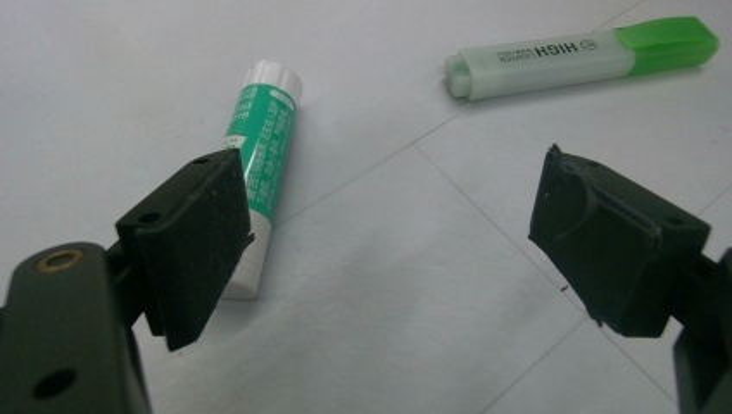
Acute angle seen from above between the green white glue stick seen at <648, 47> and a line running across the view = 9°
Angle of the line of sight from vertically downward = 29°
